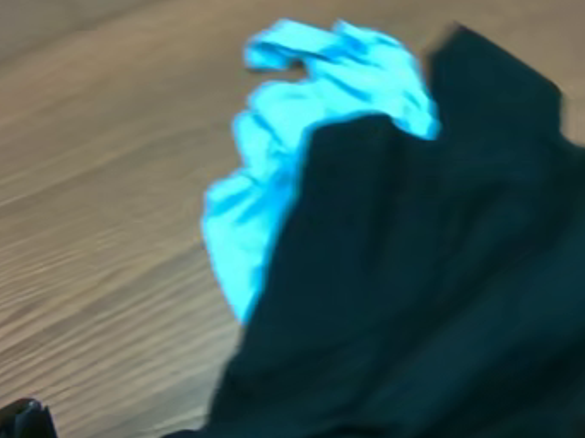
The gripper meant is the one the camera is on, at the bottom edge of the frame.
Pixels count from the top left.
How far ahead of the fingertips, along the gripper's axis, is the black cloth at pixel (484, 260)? ~0.249 meters.
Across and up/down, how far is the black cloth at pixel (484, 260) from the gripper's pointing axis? Right by 0.111 meters; down by 0.099 meters.
